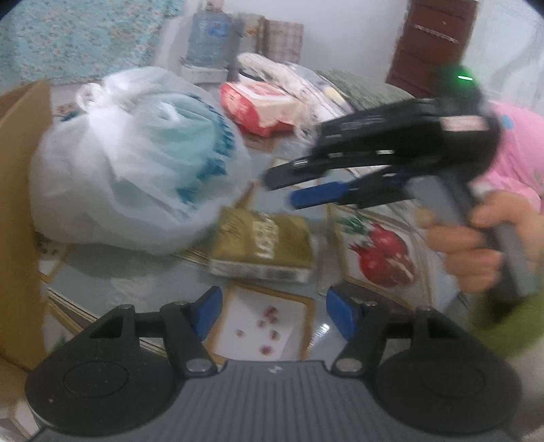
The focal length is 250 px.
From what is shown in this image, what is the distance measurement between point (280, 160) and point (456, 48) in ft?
9.291

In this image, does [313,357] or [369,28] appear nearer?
[313,357]

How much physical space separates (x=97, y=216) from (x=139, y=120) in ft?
0.264

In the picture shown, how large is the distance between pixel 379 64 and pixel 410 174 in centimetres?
294.6

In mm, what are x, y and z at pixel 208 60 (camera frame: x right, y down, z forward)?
(-429, -1125, 1366)

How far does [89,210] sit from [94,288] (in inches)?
2.42

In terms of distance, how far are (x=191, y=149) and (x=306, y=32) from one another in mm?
2173

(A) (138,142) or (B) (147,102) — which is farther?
(B) (147,102)

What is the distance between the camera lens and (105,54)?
1.096 m

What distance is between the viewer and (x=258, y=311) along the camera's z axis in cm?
18.7

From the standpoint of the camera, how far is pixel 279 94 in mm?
414

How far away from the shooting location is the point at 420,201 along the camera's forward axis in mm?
157

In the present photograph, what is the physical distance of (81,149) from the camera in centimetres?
15.9

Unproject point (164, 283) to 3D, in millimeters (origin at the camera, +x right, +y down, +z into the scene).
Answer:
(-86, 40, 184)

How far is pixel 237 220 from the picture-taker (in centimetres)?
20.0

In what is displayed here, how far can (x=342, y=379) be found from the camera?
55 millimetres

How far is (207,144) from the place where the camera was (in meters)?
0.193

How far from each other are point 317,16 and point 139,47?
142.8cm

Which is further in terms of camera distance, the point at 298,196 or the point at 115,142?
the point at 298,196

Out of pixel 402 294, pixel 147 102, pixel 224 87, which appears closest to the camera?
pixel 147 102

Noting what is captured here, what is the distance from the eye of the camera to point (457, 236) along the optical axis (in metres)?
0.140

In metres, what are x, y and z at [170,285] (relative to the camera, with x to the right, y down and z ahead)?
(-0.080, 0.041, 0.184)

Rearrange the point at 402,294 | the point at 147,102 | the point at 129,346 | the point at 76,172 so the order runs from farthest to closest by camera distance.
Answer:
1. the point at 402,294
2. the point at 147,102
3. the point at 76,172
4. the point at 129,346
